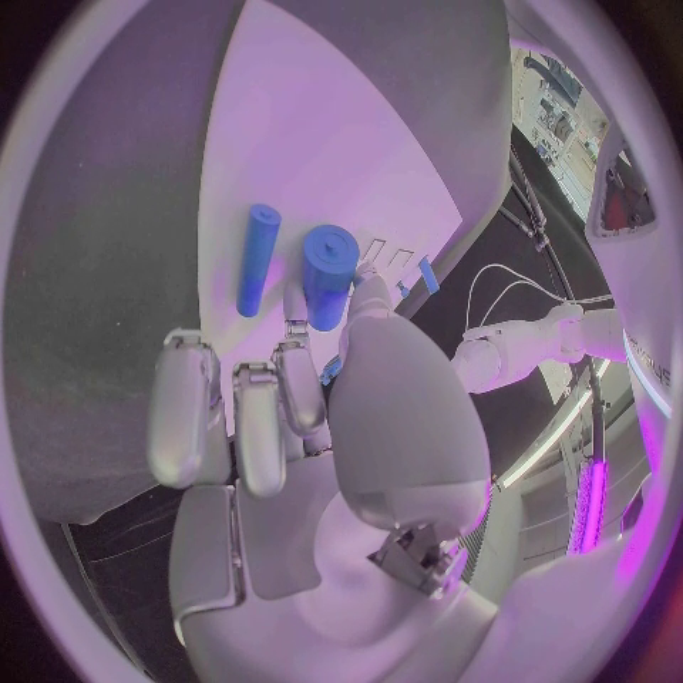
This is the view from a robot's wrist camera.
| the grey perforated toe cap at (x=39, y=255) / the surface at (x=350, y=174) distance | can't see any grey perforated toe cap |
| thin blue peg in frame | yes |
